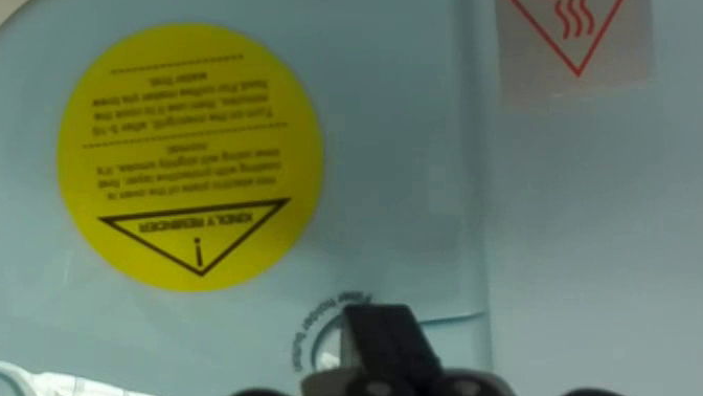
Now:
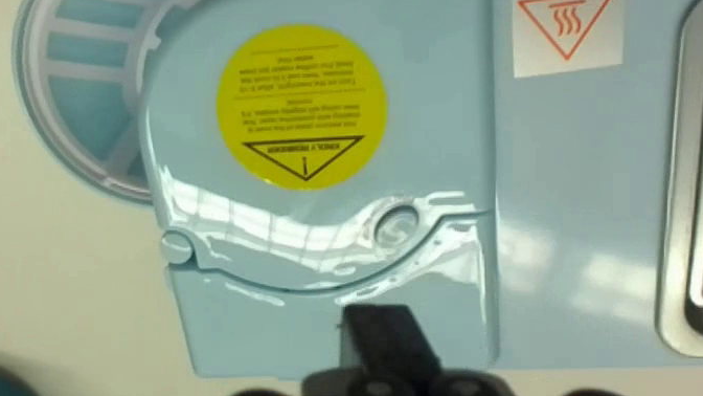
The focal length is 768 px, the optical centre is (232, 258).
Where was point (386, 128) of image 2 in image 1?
[322, 184]
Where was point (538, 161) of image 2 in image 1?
[548, 232]
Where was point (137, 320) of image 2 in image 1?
out of view
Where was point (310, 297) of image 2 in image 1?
out of view
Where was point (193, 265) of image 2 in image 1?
out of view
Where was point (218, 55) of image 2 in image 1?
[58, 77]
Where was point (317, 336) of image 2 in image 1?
out of view
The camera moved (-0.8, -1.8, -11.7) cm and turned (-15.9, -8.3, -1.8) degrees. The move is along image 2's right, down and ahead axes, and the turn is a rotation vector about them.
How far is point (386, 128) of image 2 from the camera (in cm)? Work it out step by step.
Same point in image 1: (322, 184)
Lens distortion: small
Corrected for the turn = (322, 184) rotated by (15.9, 8.3, 1.8) degrees = (455, -44)
Shift in y = -44 - 128 = -172 px
Pixels from centre = -44 - 258 = -302 px
Depth = (focal length * move down - pixels from centre * move ahead) / shift = (768 * (-1.8) - (-302) * (-11.7)) / (-172) = (-1382.4 - 3533.4) / (-172) = -4915.8 / (-172) = 28.6 cm
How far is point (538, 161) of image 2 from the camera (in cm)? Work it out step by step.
Same point in image 1: (548, 232)
Lens distortion: small
Corrected for the turn = (548, 232) rotated by (15.9, 8.3, 1.8) degrees = (713, 13)
Shift in x = 713 - 538 = 175 px
Pixels from centre = 713 - 232 = 481 px
Depth = (focal length * move right - pixels from centre * move ahead) / shift = (768 * (-0.8) - 481 * (-11.7)) / 175 = (-614.4 - (-5627.7)) / 175 = 5013.3 / 175 = 28.6 cm
